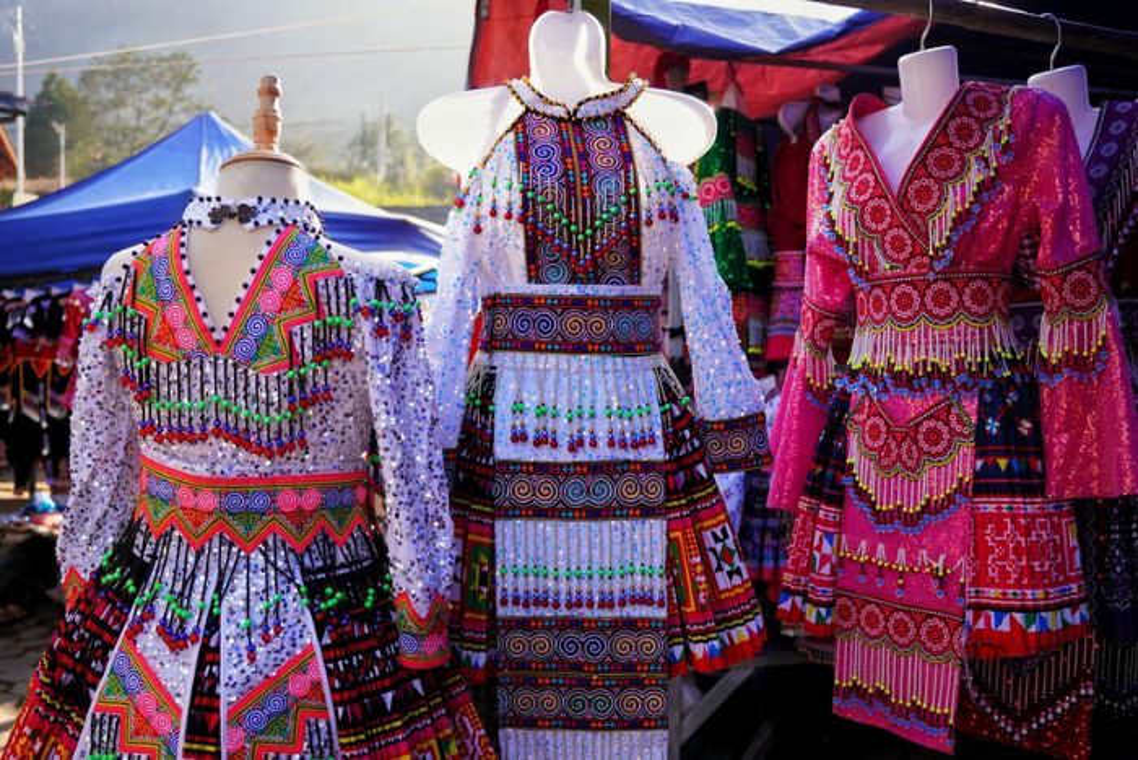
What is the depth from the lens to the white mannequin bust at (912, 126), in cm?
252.9
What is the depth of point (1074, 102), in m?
2.775
